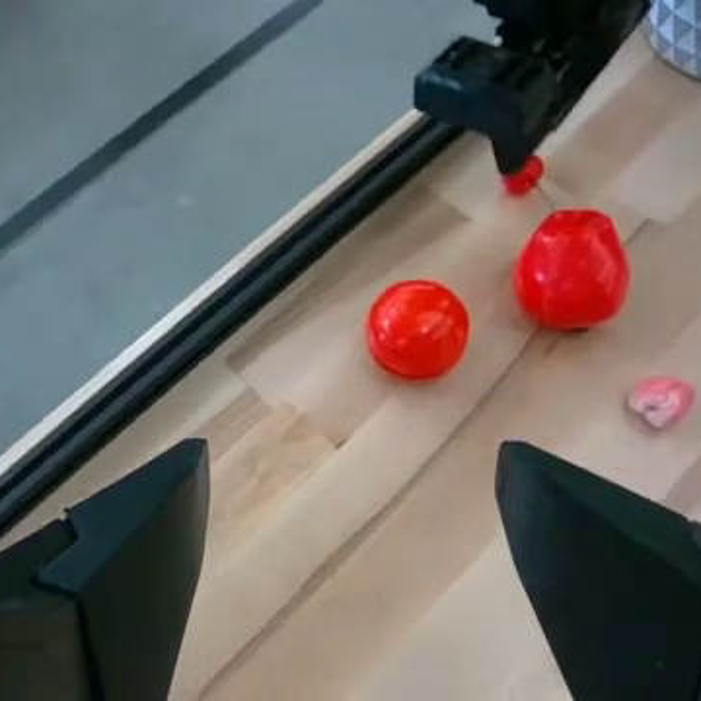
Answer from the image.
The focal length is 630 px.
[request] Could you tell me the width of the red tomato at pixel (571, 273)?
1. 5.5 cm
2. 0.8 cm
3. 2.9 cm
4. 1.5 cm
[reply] 1
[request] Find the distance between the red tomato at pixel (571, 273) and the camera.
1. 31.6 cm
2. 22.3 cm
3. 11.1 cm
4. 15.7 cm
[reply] 1
